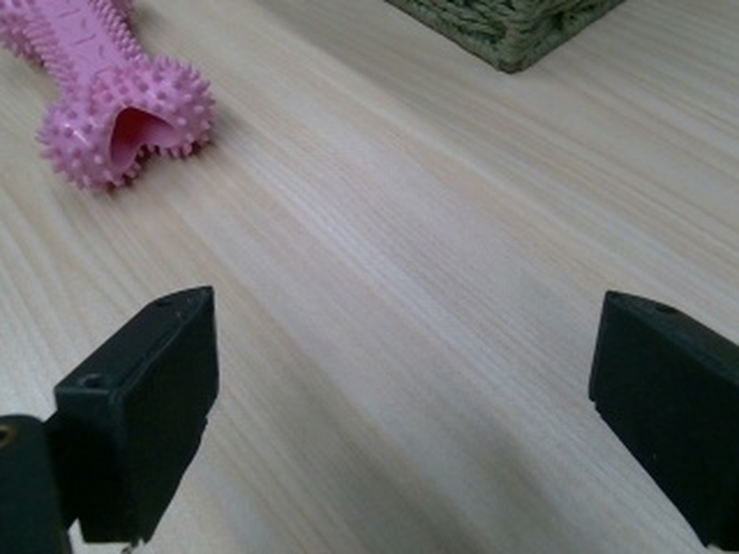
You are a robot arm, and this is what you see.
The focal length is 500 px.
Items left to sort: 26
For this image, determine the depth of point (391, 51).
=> 20.8cm.
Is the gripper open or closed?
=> The gripper is open.
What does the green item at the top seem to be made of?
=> Woven, rope-like fibre
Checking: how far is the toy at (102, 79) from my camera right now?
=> 16.2cm.
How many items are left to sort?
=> 26 items
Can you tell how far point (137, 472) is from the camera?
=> 6.4cm.
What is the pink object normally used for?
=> It is normally used as a chew toy for a dog.
